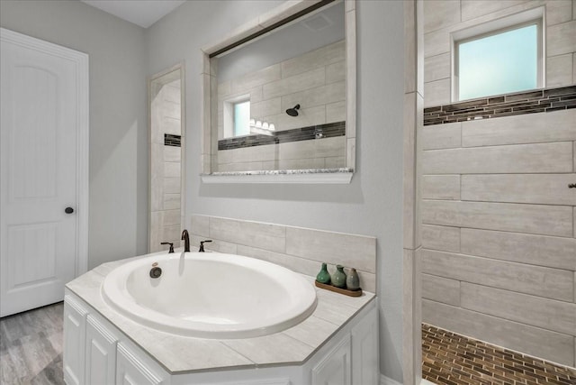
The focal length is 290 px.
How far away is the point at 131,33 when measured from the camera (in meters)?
2.99

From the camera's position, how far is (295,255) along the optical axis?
5.99 ft

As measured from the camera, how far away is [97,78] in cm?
278

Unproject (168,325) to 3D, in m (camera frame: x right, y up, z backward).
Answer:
(-0.46, -0.51, -1.11)

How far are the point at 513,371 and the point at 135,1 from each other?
13.1 ft

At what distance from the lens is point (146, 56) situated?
10.1ft

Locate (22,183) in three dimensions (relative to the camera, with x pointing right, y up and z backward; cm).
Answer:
(-217, 7, -238)

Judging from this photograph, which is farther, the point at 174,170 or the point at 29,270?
the point at 174,170

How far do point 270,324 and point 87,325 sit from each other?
92 centimetres

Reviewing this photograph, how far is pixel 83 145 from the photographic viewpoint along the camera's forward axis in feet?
8.80

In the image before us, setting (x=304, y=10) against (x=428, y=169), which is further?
(x=428, y=169)

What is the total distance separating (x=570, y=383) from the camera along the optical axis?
5.32 feet

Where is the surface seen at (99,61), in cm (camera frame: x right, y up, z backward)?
(-181, 125, -279)

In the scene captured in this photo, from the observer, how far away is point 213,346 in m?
1.03

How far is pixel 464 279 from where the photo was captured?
2.13 metres

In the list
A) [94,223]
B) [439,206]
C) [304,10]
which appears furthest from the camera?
[94,223]

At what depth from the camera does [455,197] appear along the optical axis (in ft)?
7.16

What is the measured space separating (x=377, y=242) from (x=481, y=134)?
4.09 feet

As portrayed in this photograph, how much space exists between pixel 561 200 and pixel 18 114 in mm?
3928

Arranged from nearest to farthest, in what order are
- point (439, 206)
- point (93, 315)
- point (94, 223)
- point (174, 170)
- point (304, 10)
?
point (93, 315)
point (304, 10)
point (439, 206)
point (94, 223)
point (174, 170)

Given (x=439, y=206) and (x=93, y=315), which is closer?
(x=93, y=315)

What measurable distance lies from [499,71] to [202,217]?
252 centimetres

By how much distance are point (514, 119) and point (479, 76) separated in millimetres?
483
